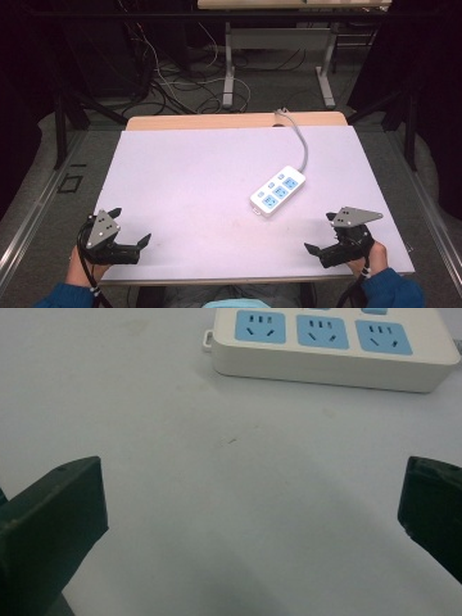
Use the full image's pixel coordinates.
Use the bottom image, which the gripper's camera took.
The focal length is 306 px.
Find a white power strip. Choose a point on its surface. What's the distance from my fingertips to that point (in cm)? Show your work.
Where the fingertips would meet: pixel (249, 465), depth ≈ 11.2 cm
White power strip: pixel (332, 339), depth ≈ 20.3 cm
Forward = object depth − fingertip depth = 20.3 − 11.2 = 9.1 cm
Right of the fingertips ≈ 6.3 cm
Down from the fingertips ≈ -7.9 cm
Distance = √(forward² + right² + down²) = √(9.1² + 6.3² + (-7.9)²) = 13.6 cm
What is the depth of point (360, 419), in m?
0.204
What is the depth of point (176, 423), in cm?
19.7
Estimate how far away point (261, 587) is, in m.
0.146
